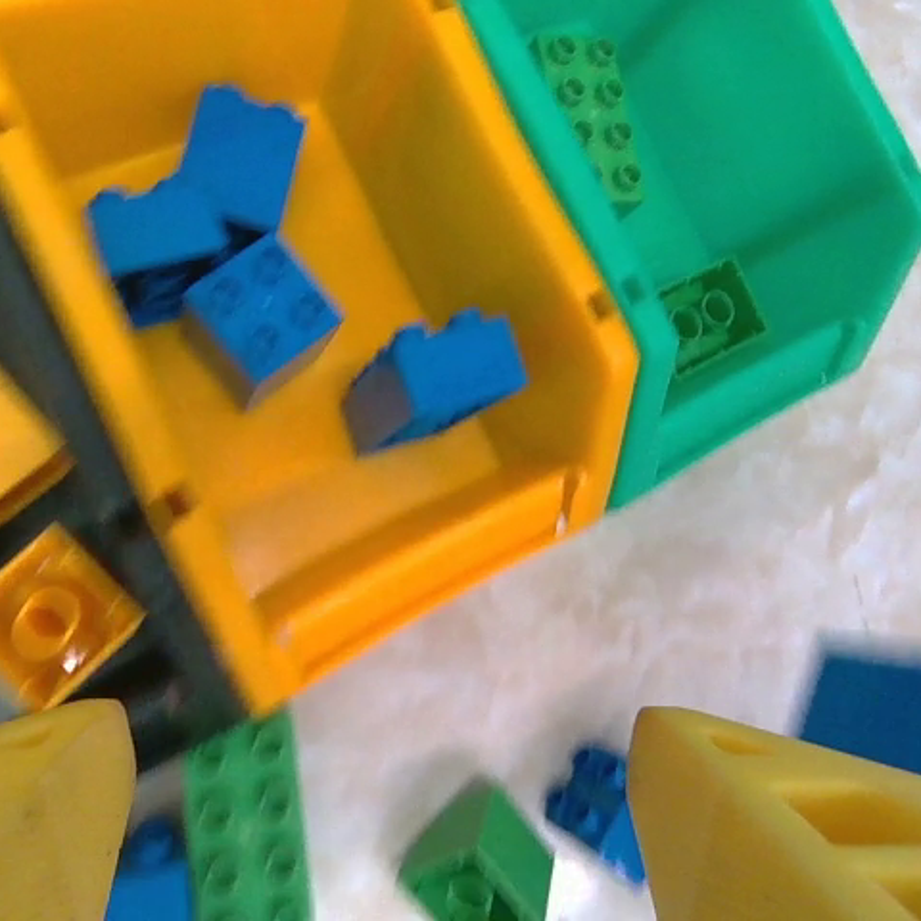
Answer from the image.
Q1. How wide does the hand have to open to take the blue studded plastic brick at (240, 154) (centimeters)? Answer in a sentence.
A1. The real-world width of the blue studded plastic brick at (240, 154) is close to 3.0 cm.

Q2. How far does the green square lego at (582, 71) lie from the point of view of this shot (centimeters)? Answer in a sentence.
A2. The camera is separated from the green square lego at (582, 71) by 26.8 cm.

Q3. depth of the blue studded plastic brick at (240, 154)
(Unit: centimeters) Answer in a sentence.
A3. From the lens, the blue studded plastic brick at (240, 154) is about 21.5 cm away.

